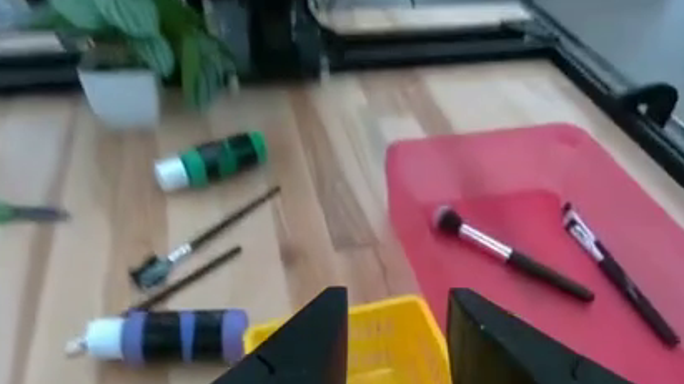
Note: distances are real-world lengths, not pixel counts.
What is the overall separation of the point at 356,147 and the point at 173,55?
0.196 metres

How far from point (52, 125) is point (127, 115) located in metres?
0.083

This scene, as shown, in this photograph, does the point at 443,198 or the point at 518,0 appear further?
the point at 518,0

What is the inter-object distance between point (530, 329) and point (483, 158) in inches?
16.33

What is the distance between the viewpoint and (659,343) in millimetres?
387

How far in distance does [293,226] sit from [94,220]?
0.554 feet

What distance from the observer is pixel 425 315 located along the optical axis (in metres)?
0.327

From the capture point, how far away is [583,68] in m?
0.683

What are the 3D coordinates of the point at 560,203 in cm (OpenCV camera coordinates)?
(20.4, 1.1, 50.2)

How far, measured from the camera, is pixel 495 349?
0.076 meters

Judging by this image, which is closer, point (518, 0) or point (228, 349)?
point (228, 349)

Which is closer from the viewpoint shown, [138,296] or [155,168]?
[138,296]

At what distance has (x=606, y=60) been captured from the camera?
110.34 inches

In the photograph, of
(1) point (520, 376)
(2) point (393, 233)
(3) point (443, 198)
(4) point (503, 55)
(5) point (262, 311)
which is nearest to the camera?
(1) point (520, 376)

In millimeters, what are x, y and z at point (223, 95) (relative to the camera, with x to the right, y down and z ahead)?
(-134, -109, 620)

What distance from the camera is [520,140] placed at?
481 mm

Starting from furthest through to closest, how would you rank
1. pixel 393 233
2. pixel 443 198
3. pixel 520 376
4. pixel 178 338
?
pixel 443 198, pixel 393 233, pixel 178 338, pixel 520 376

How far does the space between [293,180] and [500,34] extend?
41.1cm

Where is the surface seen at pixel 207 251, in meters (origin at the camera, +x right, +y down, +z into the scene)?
(-0.109, 0.049, 0.436)

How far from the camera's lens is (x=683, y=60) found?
9.274 ft

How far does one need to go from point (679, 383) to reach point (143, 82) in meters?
0.509

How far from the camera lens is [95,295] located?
39.8 centimetres

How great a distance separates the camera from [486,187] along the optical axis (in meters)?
0.502
